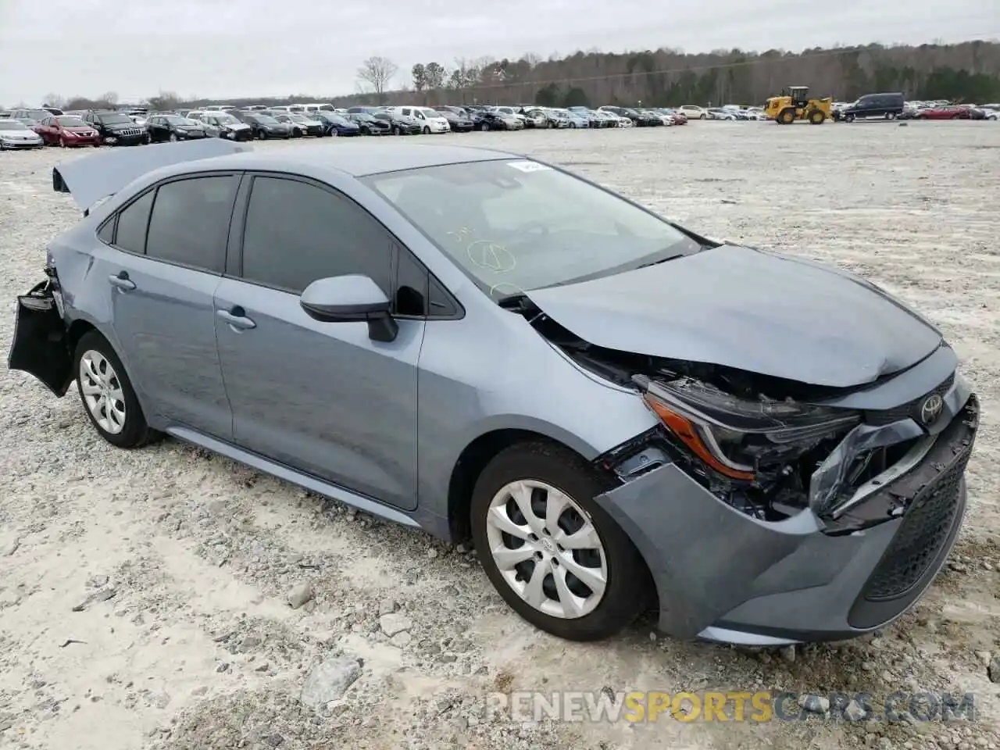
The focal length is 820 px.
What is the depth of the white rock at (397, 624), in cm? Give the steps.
Opposite edges: (378, 623), (411, 623)
Real size ~ 12.2 cm
Apparent size = 411 - 378 = 33 px
Distance = focal length * real size / apparent size = 820 * 12.2 / 33 = 303.2 cm
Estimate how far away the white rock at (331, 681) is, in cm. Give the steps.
Opposite edges: (349, 657), (308, 705)
Real size ~ 21.4 cm
Apparent size = sqrt((349 - 308)**2 + (705 - 657)**2) = 63 px
Distance = focal length * real size / apparent size = 820 * 21.4 / 63 = 278.5 cm
